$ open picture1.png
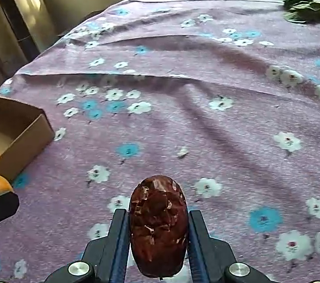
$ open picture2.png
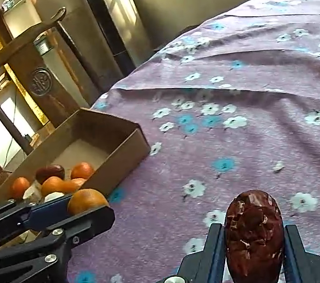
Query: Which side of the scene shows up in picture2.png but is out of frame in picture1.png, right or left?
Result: left
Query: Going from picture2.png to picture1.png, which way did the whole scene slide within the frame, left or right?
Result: left
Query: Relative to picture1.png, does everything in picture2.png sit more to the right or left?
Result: right
